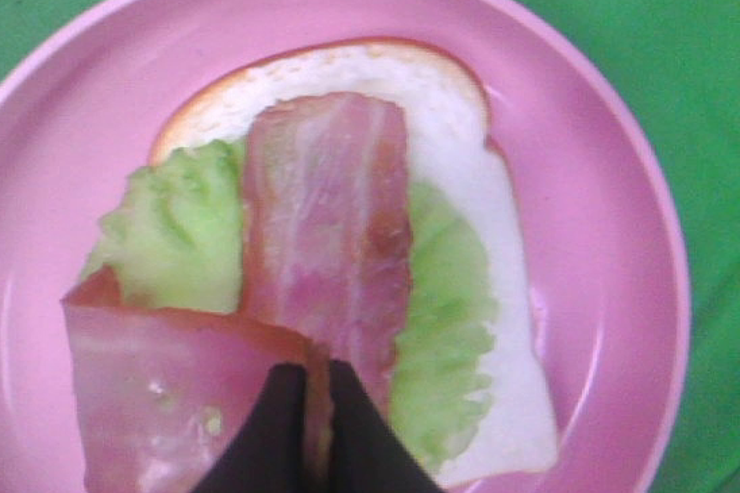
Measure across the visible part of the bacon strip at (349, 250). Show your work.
Actual span ~ 4.2 cm
Edge pixels: (244, 248), (406, 252)
Span in pixels = sqrt((406 - 244)**2 + (252 - 248)**2) = 162 px
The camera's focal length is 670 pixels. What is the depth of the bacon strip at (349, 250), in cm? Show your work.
Depth = focal length * actual span / span in pixels = 670 * 4.2 / 162 = 17.4 cm
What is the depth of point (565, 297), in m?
0.192
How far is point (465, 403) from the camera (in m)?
0.185
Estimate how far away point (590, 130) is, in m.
0.177
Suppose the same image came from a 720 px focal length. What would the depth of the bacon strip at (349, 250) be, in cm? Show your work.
Depth = focal length * actual span / span in pixels = 720 * 4.2 / 162 = 18.7 cm
